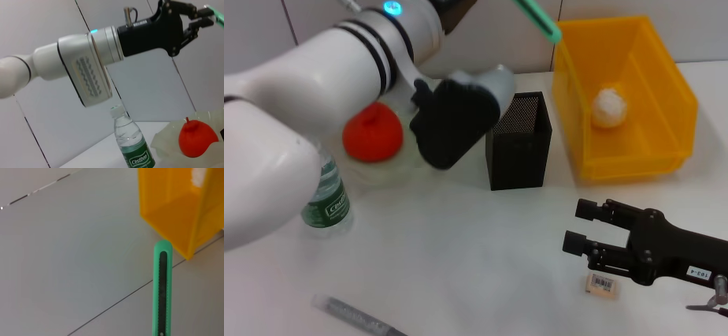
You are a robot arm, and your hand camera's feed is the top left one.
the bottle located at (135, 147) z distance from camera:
0.450 meters.
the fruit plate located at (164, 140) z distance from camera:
0.536 meters.
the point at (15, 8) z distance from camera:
0.838 meters.
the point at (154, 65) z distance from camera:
0.725 meters.
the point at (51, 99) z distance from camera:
0.869 meters.
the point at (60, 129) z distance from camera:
0.872 meters.
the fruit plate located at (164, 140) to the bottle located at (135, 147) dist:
0.120 meters.
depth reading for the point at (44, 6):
0.889 meters.
